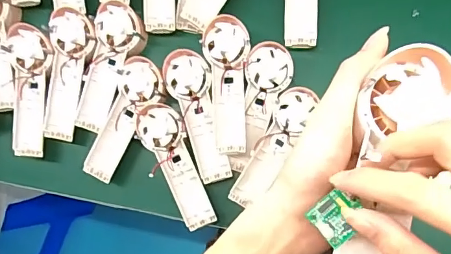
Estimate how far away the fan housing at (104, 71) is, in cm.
58.8
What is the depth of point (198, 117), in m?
0.571
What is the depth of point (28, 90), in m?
0.587
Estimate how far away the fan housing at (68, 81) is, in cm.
59.2
